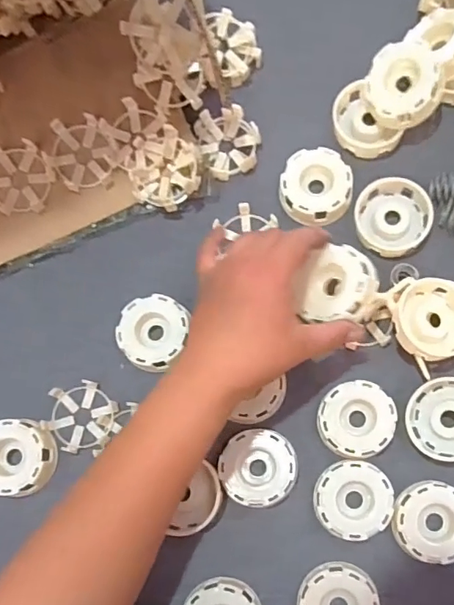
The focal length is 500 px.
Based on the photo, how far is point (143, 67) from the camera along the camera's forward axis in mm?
488

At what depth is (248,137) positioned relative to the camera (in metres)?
0.516

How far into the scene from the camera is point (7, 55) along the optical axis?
0.545 m

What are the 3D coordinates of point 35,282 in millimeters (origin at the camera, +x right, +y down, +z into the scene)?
(-177, -12, 515)

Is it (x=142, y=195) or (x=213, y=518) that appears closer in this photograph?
(x=213, y=518)

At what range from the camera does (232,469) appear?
404mm

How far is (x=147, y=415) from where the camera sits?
33.3 centimetres

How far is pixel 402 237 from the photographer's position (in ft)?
1.507

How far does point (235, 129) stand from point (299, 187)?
0.091m

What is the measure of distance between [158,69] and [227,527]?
416 mm

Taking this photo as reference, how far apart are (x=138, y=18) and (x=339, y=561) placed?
48.3 cm

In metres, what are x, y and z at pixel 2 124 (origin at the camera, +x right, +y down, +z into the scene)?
(-0.200, -0.154, 0.532)

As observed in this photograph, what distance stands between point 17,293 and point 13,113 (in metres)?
0.163

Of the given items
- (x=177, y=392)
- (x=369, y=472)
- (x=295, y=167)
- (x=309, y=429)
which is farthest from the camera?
(x=295, y=167)

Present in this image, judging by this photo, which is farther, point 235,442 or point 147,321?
point 147,321

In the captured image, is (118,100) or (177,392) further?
(118,100)

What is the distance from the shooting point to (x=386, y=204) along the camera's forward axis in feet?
1.544

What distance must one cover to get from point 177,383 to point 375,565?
9.18 inches

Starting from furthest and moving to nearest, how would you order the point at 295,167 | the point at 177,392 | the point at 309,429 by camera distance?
the point at 295,167, the point at 309,429, the point at 177,392

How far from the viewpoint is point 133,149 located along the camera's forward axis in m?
0.498

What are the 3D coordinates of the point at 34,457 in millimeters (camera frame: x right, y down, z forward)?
(-163, 135, 432)

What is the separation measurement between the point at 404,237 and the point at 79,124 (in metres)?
0.311

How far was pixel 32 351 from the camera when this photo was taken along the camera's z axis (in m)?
0.511
